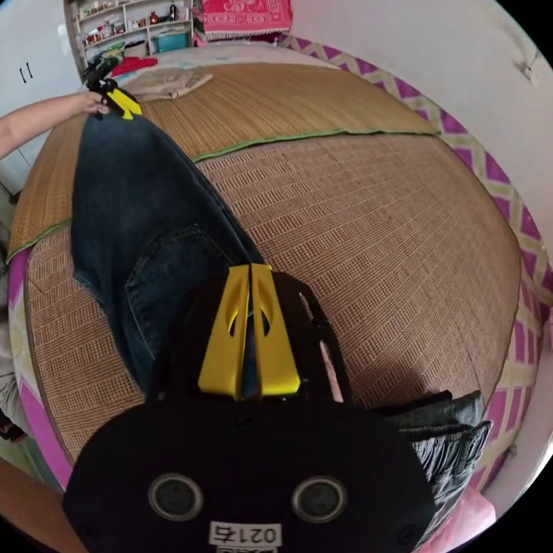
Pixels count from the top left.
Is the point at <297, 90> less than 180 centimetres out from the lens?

yes

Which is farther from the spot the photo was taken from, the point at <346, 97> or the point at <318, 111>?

The more distant is the point at <346, 97>.

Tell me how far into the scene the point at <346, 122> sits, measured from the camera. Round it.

Approximately 78 centimetres.

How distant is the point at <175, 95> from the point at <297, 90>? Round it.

~69 centimetres

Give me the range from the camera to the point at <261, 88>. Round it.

Somewhere near 81 centimetres.

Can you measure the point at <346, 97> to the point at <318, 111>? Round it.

Around 49 centimetres.

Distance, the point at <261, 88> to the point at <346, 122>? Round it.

I'd say 51 centimetres.

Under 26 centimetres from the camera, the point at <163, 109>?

no

